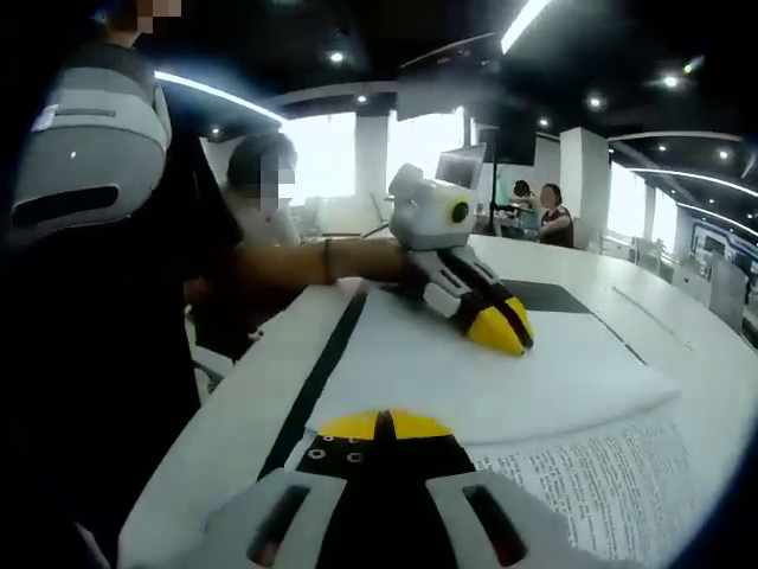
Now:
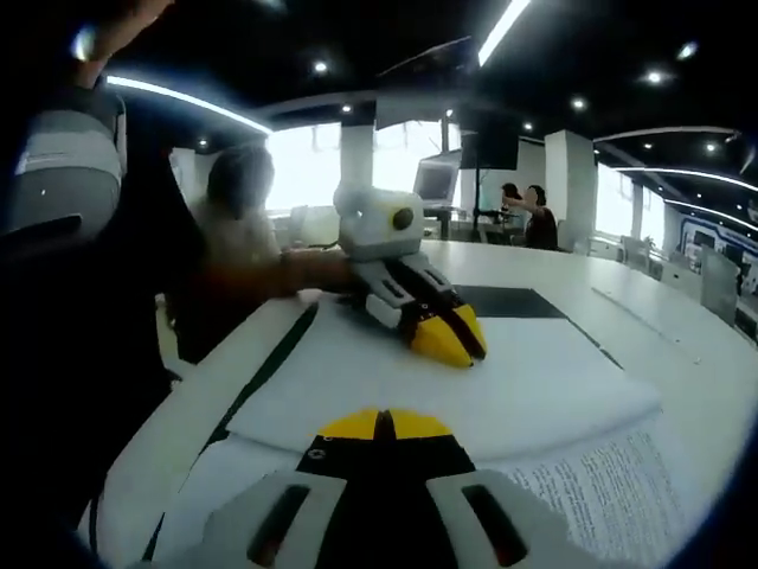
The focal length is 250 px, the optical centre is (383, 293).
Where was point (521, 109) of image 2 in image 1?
[539, 106]
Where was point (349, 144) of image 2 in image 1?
[364, 134]
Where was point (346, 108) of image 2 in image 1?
[361, 99]
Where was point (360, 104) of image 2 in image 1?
[375, 96]
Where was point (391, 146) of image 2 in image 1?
[406, 137]
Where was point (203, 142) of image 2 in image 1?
[215, 131]
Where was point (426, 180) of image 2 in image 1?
[448, 173]
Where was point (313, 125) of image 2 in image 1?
[327, 115]
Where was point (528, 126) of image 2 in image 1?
[544, 122]
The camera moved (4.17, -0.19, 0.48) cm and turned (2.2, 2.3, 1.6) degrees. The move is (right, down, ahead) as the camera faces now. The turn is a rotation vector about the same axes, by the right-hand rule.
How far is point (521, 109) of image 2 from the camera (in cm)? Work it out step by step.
In image 1: (539, 106)
Lens distortion: too large to triangulate
Depth ≈ 271.0 cm
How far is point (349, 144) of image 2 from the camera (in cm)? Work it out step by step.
In image 1: (364, 134)
Lens distortion: too large to triangulate
Depth ≈ 398.4 cm
